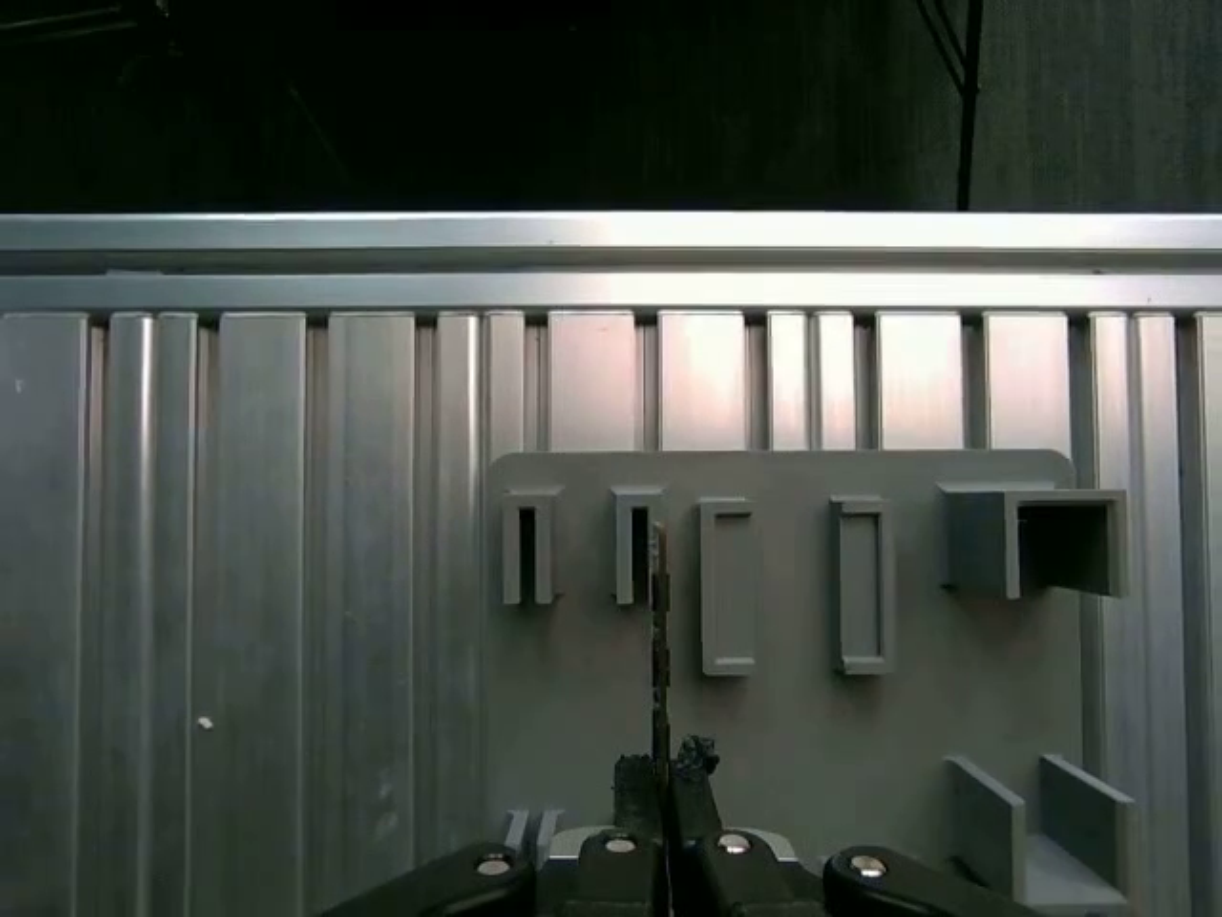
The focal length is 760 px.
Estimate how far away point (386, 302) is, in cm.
27.3
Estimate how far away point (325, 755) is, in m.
0.266
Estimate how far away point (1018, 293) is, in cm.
27.4
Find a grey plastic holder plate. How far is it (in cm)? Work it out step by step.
Position in the image: (837, 705)
Edges: (485, 658), (1077, 654)
Span in the image = √((1077 − 485)² + (658 − 654)²) = 592 px
True span ≈ 20.8 cm
Distance from the camera = focal length × true span / span in the image = 760 × 20.8 / 592 = 26.7 cm
